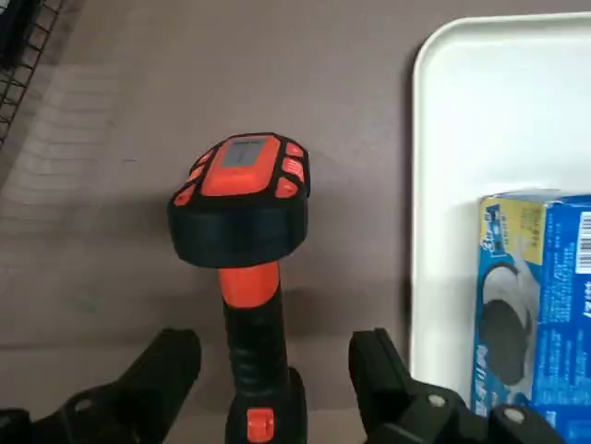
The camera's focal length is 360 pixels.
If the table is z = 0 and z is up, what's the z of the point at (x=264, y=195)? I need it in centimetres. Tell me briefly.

It's 8.8 centimeters up.

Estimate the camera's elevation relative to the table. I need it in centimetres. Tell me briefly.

It's 24.7 centimeters up.

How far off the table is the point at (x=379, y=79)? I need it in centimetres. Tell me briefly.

It's 0.0 centimeters up.

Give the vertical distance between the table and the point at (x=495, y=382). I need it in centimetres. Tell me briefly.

Its height is 2.9 centimeters.

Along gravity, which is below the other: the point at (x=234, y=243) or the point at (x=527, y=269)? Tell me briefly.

The point at (x=527, y=269) is lower.

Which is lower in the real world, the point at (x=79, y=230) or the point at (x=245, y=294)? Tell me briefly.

The point at (x=79, y=230) is lower.

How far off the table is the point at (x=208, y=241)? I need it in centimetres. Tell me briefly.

Its height is 9.9 centimeters.

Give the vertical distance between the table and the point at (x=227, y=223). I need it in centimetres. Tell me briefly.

Its height is 10.0 centimeters.

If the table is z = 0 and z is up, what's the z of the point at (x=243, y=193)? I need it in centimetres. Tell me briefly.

It's 8.6 centimeters up.

